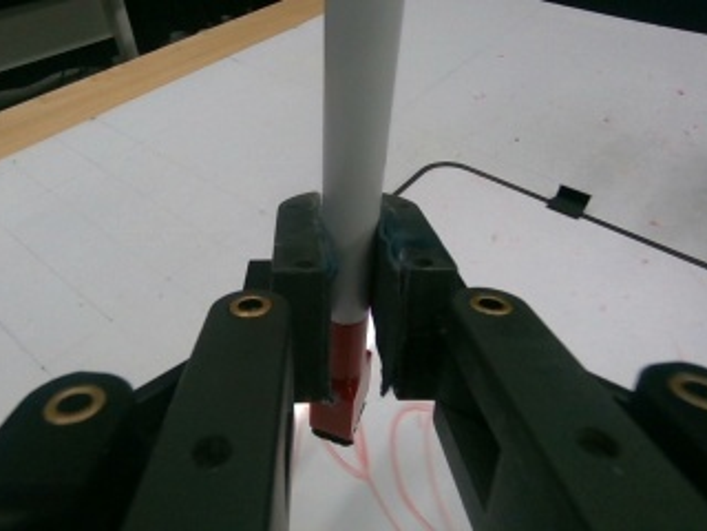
Looking through the camera, the spot at (588, 259) is about 0.225 m away.
Of the white marker at (359, 142) and the spot at (138, 82), the one farther from the camera is the spot at (138, 82).
The distance from the white marker at (359, 142) to the spot at (82, 220) is 0.217 m.
The distance separating the spot at (588, 259) and the spot at (535, 275) is roughly 0.028 m.
